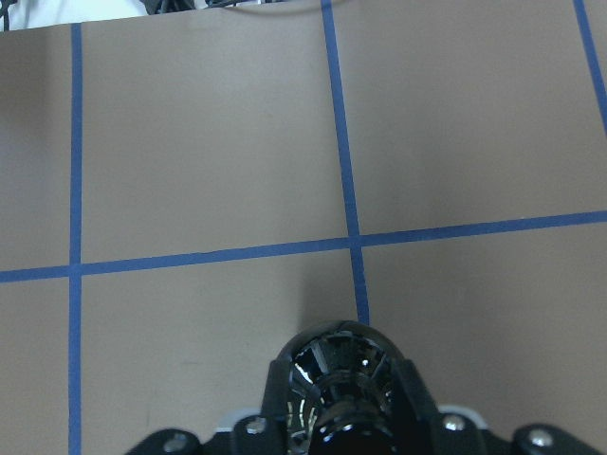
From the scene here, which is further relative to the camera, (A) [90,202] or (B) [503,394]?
(A) [90,202]

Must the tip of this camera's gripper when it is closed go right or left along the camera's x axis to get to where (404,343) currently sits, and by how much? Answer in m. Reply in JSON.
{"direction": "right", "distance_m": 0.068}

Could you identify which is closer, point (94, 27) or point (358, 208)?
point (358, 208)

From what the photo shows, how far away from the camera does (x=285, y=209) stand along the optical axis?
1.262 feet

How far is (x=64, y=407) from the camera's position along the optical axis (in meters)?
0.355

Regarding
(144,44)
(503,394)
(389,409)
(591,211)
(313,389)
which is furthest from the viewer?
(144,44)

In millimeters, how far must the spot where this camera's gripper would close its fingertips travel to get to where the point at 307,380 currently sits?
35

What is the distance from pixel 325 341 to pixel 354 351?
0.045 feet

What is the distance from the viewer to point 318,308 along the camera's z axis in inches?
14.47

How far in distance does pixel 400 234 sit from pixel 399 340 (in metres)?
0.089

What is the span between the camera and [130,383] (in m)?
0.358

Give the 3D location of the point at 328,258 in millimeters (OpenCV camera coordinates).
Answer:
(18, 27, 376)

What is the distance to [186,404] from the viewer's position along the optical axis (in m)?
0.354

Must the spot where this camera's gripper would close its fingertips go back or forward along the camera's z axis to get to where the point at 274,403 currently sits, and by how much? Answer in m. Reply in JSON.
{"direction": "back", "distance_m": 0.031}

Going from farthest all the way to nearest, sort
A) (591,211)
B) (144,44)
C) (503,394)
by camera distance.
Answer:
(144,44)
(591,211)
(503,394)

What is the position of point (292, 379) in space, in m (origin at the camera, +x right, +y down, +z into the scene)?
(-0.007, 0.068, 0.195)

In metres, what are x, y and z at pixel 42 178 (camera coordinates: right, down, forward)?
(-0.238, -0.043, 0.393)

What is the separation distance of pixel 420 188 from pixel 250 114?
0.549ft

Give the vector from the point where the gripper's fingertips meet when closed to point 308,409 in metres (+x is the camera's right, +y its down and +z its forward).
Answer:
(-0.011, 0.017, 0.021)

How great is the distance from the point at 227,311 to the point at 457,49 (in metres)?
0.319

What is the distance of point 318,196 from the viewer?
387mm

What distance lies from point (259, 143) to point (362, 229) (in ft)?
0.398

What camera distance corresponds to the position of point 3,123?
15.90 inches

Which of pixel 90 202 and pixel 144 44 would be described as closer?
pixel 90 202

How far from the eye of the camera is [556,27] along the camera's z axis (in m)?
0.415

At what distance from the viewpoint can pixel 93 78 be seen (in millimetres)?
411

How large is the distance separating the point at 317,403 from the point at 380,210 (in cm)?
23.3
